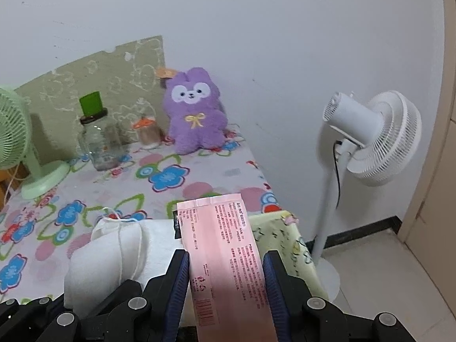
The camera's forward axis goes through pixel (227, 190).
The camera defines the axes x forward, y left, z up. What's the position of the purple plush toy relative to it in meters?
(0.522, 0.078, 0.226)

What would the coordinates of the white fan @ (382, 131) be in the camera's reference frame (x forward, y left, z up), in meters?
(0.522, -0.407, 0.169)

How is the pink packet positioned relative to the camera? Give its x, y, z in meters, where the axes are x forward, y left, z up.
(0.106, -0.005, -0.063)

